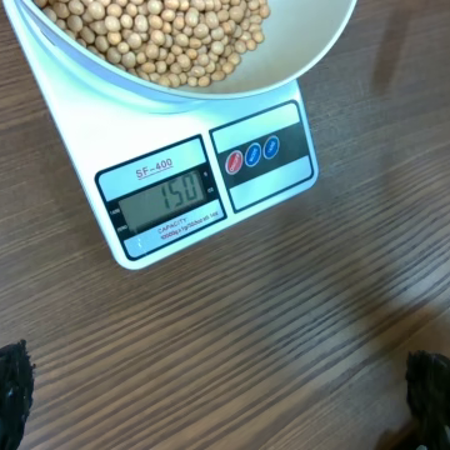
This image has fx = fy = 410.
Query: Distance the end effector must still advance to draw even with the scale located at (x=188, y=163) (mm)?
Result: 164 millimeters.
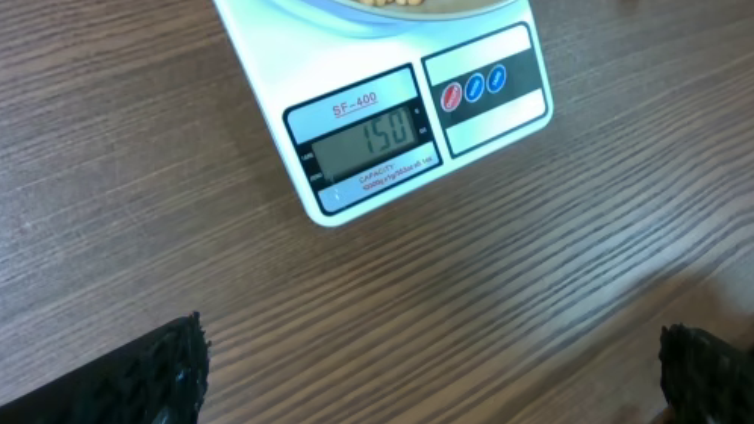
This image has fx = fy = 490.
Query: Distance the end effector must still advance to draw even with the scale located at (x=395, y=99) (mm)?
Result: 164 millimeters.
